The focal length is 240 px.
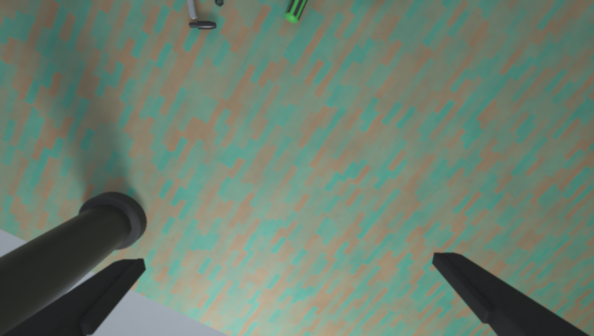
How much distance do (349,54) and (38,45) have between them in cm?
40.3

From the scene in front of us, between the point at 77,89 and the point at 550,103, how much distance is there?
2.169 ft

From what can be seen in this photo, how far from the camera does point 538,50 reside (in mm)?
330

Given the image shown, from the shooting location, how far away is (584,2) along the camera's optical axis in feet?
1.04

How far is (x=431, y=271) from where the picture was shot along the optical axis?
421 mm

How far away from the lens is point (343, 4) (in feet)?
1.01

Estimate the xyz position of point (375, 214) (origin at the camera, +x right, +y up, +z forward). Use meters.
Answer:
(0.125, -0.075, 0.389)

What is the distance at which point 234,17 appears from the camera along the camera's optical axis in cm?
30.9

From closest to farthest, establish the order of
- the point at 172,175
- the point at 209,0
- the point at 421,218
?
the point at 209,0 → the point at 172,175 → the point at 421,218

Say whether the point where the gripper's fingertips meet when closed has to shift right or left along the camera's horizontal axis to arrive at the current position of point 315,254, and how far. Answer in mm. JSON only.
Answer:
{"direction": "right", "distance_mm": 32}

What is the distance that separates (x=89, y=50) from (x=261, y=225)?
1.089 ft

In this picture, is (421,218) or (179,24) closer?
(179,24)

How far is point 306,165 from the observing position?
14.32 inches

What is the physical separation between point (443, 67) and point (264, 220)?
33.9cm

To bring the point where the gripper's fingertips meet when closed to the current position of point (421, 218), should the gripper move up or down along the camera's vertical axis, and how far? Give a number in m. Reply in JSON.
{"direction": "down", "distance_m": 0.049}

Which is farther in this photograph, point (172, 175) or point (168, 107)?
point (172, 175)

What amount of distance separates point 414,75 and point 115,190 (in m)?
0.47

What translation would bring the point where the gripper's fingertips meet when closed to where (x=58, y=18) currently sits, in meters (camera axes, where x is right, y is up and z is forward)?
(-0.297, 0.219, 0.219)

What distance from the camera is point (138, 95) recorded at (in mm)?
330

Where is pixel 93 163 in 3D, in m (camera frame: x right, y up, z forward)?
(-0.297, 0.007, 0.354)

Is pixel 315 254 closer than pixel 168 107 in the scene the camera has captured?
No

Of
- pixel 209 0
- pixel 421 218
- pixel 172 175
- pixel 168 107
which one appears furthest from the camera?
pixel 421 218

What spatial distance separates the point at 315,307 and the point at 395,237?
19.1cm

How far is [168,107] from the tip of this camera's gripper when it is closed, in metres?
0.33

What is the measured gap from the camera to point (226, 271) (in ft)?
1.34

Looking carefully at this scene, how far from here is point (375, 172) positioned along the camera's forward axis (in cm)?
37.0

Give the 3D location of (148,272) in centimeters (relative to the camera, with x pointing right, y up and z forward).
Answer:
(-24.8, -17.5, 40.6)
